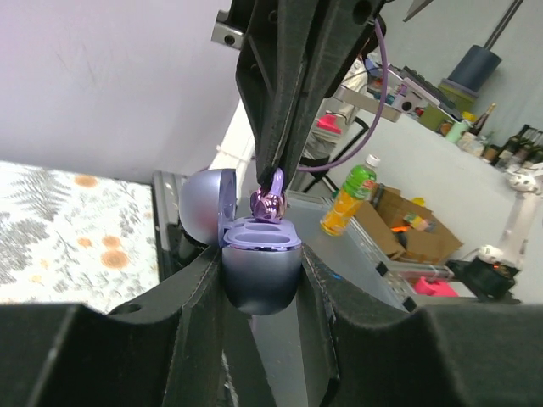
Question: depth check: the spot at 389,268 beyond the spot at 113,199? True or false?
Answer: True.

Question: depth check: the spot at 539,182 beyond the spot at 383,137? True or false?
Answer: False.

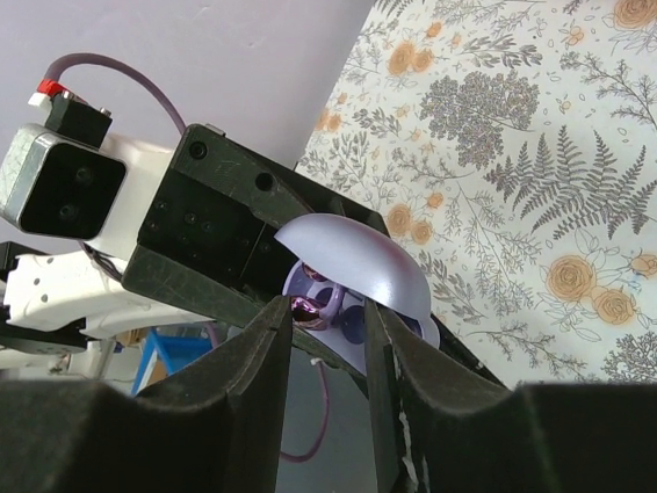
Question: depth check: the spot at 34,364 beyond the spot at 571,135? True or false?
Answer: True.

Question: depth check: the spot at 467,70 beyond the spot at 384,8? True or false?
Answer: False.

